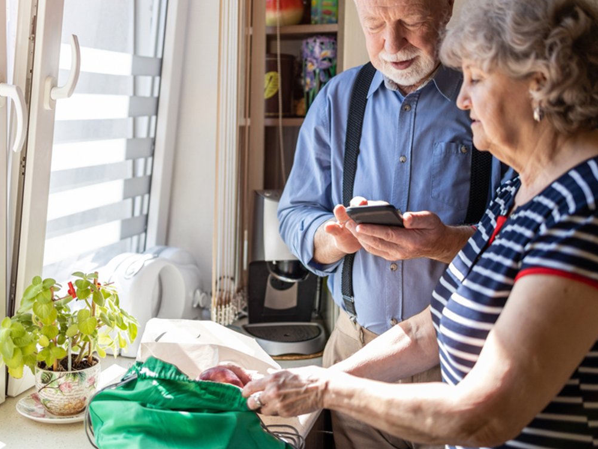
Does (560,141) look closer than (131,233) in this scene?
Yes

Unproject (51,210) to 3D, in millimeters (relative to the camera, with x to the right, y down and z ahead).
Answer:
(-626, -36, 1963)

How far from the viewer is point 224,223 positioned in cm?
228

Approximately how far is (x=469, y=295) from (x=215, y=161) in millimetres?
1315

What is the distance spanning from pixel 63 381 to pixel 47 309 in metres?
0.15

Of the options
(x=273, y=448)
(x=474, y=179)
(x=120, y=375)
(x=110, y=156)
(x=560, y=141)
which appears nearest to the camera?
(x=560, y=141)

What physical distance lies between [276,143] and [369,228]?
3.74ft

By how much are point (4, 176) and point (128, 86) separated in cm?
73

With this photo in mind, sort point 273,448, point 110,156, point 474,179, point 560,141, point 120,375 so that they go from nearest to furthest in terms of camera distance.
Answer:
point 560,141
point 273,448
point 474,179
point 120,375
point 110,156

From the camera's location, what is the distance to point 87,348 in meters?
1.69

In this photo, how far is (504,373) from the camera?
0.92 meters

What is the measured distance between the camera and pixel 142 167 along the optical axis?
245cm

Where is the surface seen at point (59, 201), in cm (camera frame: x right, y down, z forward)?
(-62, -6, 200)

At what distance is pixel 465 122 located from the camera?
5.25ft

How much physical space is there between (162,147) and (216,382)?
1288mm

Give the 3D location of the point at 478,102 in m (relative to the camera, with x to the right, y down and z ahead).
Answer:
(0.25, -0.17, 1.07)

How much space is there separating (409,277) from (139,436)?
0.63 meters

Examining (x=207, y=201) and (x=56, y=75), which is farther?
(x=207, y=201)

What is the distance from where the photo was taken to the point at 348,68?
6.35 ft

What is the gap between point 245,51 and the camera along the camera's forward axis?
2315 mm

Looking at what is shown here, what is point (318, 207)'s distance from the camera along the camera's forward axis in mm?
1744

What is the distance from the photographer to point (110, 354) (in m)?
2.08

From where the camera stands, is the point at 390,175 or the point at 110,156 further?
the point at 110,156
